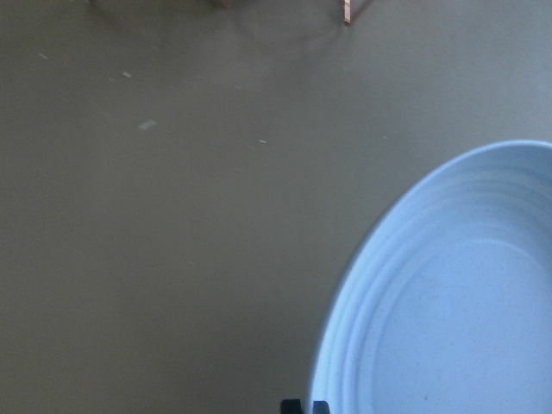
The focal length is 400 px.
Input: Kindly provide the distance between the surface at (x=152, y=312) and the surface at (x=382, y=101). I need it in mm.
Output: around 217 mm
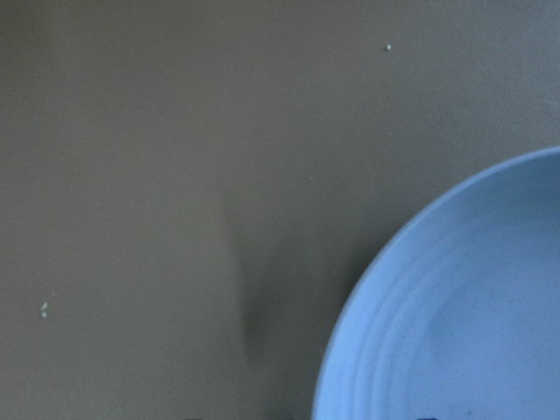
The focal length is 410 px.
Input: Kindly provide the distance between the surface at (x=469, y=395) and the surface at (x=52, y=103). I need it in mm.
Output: around 222 mm
